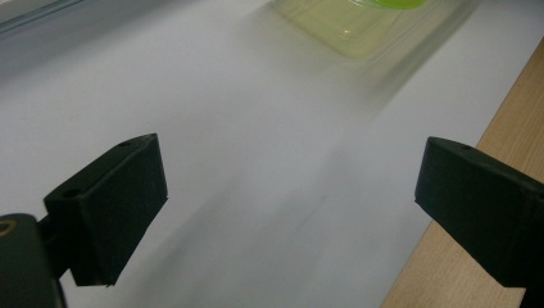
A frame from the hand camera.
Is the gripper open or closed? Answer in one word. Open
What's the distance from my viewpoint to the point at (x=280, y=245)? Seen from the camera, the point at (x=280, y=245) lies at a depth of 12.1 centimeters.
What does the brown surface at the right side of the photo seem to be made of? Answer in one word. Wood
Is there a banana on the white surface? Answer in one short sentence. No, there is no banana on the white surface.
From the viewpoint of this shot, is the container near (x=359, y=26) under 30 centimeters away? Yes.
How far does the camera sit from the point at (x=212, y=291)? From the viewpoint of this photo, the point at (x=212, y=291) is 11.0 centimeters away.
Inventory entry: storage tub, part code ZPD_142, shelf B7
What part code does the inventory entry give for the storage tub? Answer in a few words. Part code ZPD_142
